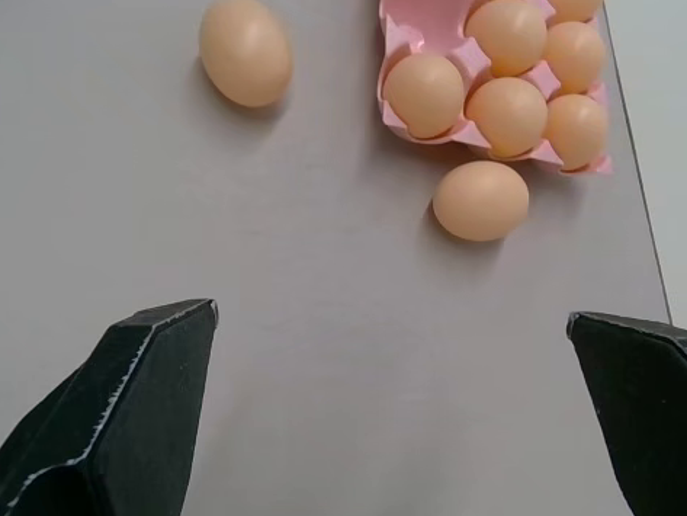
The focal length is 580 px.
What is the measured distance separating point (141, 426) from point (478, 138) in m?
0.242

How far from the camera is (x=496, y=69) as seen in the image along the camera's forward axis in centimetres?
29.5

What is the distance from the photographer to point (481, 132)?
0.280 metres

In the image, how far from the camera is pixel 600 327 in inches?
3.57

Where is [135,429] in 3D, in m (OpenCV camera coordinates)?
(-0.024, 0.020, 0.066)

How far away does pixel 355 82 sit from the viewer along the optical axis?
0.986 feet

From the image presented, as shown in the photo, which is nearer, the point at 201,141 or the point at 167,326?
the point at 167,326

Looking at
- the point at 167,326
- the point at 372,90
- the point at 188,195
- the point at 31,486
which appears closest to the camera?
the point at 31,486

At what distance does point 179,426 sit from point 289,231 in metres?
0.173

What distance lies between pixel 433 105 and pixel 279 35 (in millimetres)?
75

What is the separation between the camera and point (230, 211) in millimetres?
246

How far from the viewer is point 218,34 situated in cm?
24.4

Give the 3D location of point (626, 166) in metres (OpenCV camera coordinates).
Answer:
(0.175, -0.057, 0.351)

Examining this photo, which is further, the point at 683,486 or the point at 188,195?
the point at 188,195

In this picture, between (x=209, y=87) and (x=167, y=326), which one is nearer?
(x=167, y=326)

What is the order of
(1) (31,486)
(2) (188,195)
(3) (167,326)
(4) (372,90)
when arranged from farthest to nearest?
(4) (372,90) → (2) (188,195) → (3) (167,326) → (1) (31,486)

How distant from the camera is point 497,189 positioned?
10.70 inches

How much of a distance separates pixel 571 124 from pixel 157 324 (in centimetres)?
26.6

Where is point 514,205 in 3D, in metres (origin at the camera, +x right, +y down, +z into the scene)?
(0.082, -0.025, 0.274)

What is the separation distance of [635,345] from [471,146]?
0.235 meters

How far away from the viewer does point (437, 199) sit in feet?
0.905

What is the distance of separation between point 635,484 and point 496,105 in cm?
22.5

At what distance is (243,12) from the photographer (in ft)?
0.818
